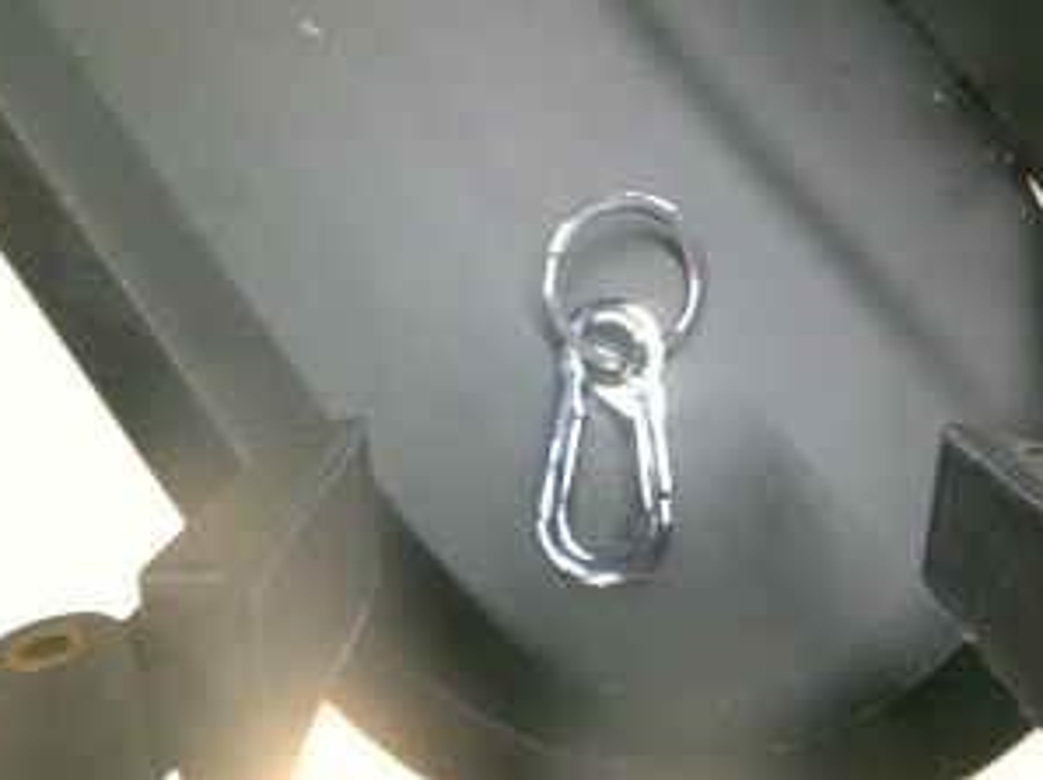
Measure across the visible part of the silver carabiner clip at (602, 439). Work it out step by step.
Real size ≈ 7.2 cm
Endpoints: (585, 581), (634, 192)
Apparent size = √((634 - 585)² + (581 - 192)²) = 392 px
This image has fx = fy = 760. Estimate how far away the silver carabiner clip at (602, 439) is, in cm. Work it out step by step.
Depth = focal length × real size / apparent size = 760 × 7.2 / 392 = 14.0 cm
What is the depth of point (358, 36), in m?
0.144
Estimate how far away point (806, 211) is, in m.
0.143
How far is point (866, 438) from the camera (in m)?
0.140
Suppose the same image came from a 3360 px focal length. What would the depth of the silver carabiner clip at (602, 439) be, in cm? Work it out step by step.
Depth = focal length × real size / apparent size = 3360 × 7.2 / 392 = 61.7 cm
